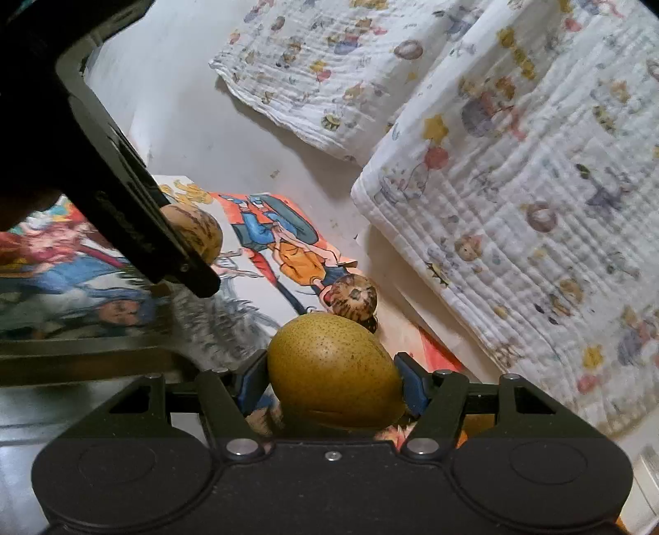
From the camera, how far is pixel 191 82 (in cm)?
62.3

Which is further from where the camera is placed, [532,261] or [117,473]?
[532,261]

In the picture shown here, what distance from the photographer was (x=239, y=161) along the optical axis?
53.1 centimetres

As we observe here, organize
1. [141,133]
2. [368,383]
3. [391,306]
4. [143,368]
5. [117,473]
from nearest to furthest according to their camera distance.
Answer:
[117,473] < [368,383] < [143,368] < [391,306] < [141,133]

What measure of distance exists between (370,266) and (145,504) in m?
0.386

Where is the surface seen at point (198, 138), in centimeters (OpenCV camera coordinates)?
(-31.4, -33.5, 60.9)

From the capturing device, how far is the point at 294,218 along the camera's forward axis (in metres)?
0.432

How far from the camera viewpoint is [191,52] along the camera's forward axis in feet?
2.048

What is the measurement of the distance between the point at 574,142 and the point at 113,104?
1719 millimetres

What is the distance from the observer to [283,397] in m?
0.120

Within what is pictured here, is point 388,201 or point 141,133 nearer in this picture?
point 388,201

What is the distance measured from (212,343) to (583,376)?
1.202ft

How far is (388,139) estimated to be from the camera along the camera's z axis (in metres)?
0.310

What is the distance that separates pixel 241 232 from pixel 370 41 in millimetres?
345

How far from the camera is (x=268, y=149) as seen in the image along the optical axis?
1.608ft

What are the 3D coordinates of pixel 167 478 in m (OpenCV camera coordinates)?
(-0.030, 0.035, 0.041)

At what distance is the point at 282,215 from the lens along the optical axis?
416 mm
